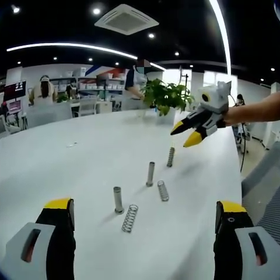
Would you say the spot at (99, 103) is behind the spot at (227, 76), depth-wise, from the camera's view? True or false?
False
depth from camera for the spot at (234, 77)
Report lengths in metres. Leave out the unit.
3.3
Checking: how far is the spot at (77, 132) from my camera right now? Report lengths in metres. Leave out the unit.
0.6
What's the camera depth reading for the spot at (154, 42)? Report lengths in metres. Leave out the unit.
3.2
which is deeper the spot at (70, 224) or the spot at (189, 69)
spot at (189, 69)
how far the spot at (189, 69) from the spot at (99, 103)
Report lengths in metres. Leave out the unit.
4.2
